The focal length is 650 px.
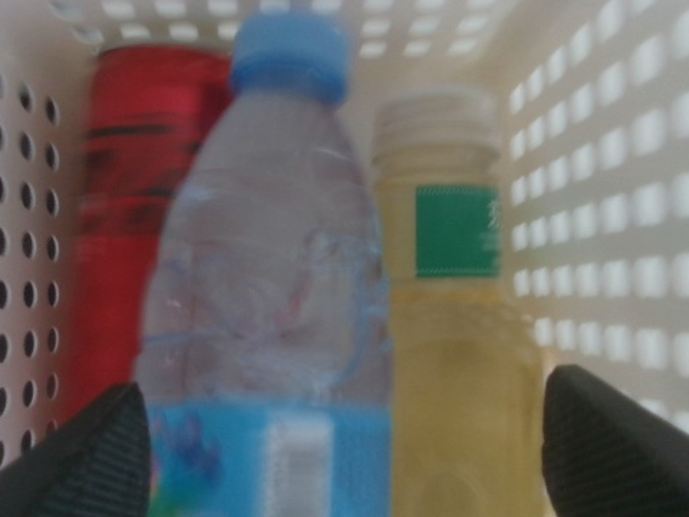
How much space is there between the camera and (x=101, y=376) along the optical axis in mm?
199

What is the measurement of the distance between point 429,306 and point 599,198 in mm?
55

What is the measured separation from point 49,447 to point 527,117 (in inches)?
7.19

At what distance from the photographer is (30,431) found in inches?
8.02

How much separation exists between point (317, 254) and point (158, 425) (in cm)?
5.3

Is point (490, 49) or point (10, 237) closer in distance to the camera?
point (10, 237)

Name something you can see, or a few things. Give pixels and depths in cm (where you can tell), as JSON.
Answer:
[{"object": "water bottle", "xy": [273, 287]}, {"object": "red can", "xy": [137, 216]}, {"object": "yellow tea bottle", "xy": [447, 300], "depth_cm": 19.1}]

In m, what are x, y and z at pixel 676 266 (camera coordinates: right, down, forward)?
(0.075, 0.002, 0.148)

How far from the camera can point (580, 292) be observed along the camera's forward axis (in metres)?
0.189

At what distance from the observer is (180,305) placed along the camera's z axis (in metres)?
0.153

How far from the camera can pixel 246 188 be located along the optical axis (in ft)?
0.534

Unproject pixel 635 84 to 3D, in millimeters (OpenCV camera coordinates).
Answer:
(72, -43, 162)

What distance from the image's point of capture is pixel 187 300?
15.4 centimetres

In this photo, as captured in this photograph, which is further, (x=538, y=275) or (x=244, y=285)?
(x=538, y=275)

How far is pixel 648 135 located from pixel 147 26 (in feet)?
0.522

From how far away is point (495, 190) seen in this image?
204mm

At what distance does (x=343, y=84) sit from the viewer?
198mm

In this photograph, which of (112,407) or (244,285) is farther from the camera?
(244,285)
